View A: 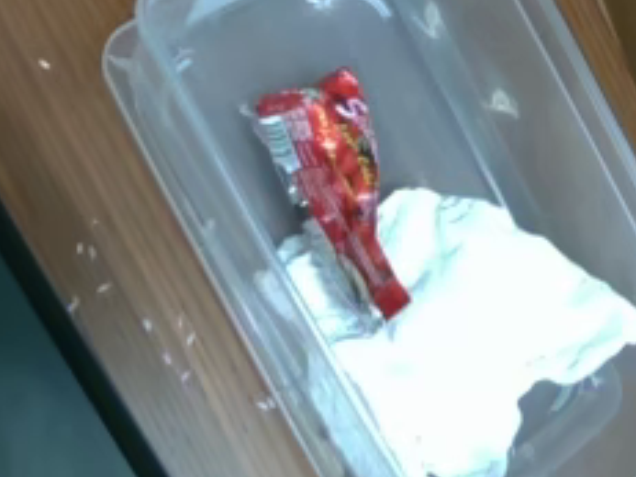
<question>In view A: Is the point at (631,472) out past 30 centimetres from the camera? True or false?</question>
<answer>true</answer>
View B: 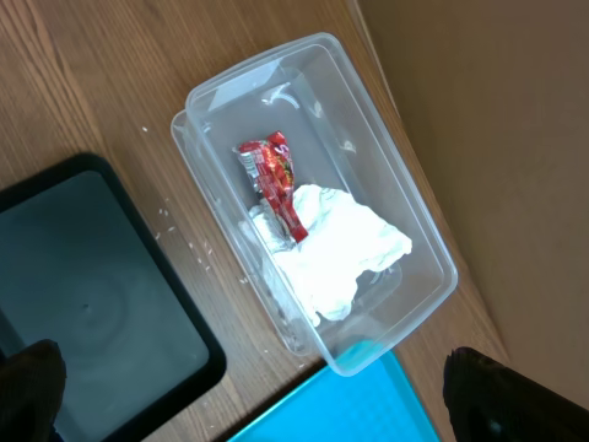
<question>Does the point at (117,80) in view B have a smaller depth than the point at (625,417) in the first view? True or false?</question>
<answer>true</answer>
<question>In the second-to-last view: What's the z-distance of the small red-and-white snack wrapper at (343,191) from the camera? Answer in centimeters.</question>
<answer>46.1</answer>
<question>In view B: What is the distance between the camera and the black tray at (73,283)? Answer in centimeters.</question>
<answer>38.7</answer>
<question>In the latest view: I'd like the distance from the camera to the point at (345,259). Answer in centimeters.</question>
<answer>47.9</answer>
